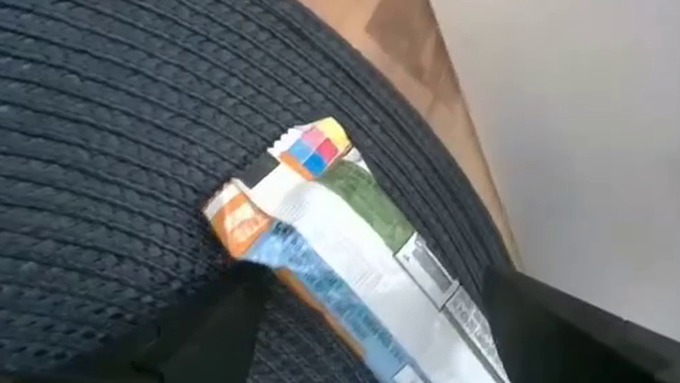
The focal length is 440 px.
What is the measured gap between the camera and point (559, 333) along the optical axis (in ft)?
0.252

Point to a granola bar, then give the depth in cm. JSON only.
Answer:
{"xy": [358, 286], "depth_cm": 9.6}

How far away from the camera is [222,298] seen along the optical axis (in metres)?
0.083

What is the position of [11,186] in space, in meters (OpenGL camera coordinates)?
(-0.064, 0.001, -0.084)

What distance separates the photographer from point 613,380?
0.212 feet

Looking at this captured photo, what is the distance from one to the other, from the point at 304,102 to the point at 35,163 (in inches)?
2.42

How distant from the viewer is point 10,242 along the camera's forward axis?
83mm

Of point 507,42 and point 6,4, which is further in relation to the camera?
point 507,42

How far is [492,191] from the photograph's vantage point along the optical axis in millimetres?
150

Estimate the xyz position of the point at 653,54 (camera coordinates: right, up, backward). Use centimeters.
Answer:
(6.8, 2.9, -9.7)

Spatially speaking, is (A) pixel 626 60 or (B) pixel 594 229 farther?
(B) pixel 594 229

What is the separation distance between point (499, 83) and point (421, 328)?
0.078 metres

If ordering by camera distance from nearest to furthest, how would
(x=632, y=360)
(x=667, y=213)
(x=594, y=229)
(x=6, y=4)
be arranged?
(x=632, y=360)
(x=6, y=4)
(x=667, y=213)
(x=594, y=229)

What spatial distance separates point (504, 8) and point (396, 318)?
8.9 cm

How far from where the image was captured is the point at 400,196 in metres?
0.127

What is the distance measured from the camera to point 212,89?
0.104m

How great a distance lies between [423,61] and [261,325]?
0.092 m

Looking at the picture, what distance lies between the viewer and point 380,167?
125mm
